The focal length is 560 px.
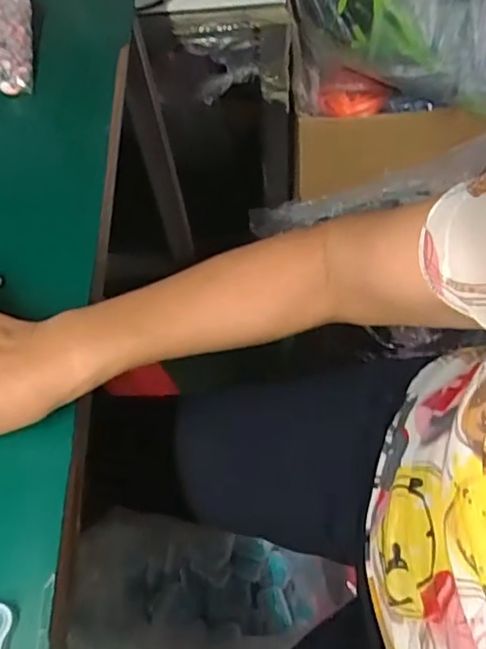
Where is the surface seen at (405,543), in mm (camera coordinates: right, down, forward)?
(108, 143, 385)

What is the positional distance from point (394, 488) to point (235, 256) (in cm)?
20.0

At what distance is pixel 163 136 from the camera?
862 mm

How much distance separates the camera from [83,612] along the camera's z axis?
2.026ft

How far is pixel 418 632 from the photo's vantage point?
365 millimetres

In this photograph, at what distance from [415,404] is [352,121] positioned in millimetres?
638

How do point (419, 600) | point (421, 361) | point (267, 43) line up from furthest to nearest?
1. point (267, 43)
2. point (421, 361)
3. point (419, 600)

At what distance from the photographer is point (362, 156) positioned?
1024 mm

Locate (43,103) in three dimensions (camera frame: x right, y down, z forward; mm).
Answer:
(-207, -231, 577)

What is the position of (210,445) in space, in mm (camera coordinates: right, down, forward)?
(-31, 116, 570)

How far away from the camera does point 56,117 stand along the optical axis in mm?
583

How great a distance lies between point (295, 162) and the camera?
102.0cm

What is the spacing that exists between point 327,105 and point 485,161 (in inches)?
11.93

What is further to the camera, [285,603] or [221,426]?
[285,603]

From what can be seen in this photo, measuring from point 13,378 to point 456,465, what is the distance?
0.853 feet

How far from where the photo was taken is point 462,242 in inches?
11.16

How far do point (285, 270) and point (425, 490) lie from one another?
0.564ft

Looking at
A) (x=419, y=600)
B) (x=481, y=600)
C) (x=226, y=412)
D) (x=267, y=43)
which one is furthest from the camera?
(x=267, y=43)

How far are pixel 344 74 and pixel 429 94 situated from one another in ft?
0.471

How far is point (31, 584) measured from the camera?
33.7 cm

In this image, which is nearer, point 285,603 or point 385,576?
point 385,576

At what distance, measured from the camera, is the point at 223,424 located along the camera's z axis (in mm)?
566

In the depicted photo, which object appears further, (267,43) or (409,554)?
(267,43)
